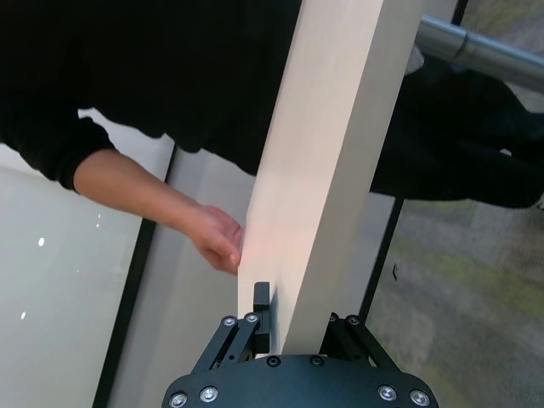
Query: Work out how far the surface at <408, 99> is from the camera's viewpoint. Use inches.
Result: 27.3 inches
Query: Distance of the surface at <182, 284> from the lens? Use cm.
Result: 134.6 centimeters
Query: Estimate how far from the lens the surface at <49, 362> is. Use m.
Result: 1.277 meters
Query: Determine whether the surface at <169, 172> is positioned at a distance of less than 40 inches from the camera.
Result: No
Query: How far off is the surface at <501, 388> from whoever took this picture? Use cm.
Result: 84.4 centimeters
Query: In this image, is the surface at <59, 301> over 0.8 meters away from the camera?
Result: Yes
